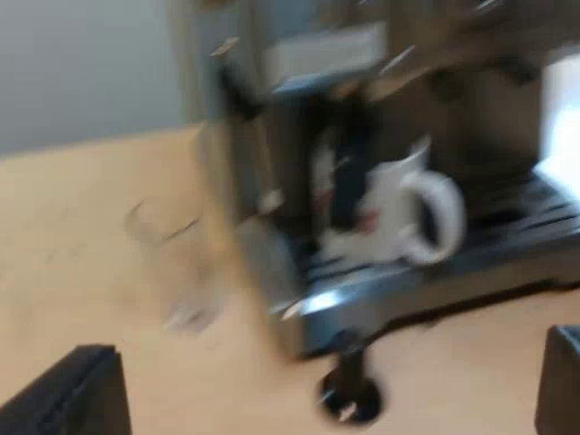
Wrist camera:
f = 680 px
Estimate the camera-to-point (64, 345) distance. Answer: ~550 millimetres
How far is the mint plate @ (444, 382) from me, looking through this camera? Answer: Mint plate not found
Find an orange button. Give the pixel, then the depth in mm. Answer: Not in frame
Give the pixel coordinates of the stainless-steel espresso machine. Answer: (314, 47)
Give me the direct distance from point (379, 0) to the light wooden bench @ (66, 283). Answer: ~374 millimetres
